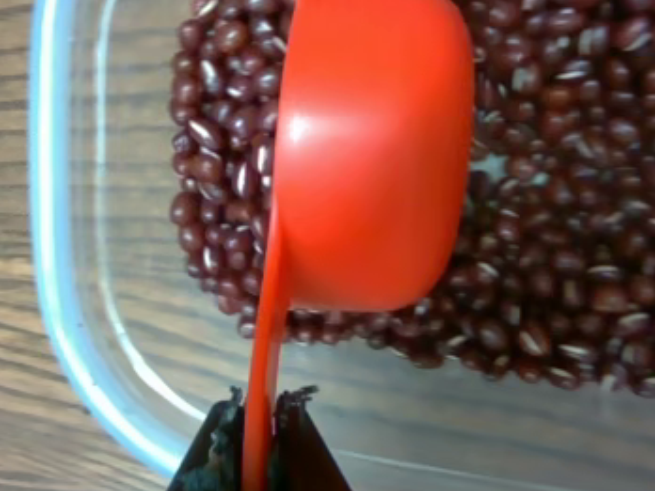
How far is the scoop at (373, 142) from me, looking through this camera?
about 0.088 m
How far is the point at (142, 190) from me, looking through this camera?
about 0.179 m
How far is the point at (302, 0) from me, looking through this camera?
about 0.097 m
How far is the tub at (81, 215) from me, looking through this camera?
about 0.183 m
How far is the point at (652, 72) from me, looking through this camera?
about 0.118 m
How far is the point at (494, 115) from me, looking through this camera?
about 0.130 m
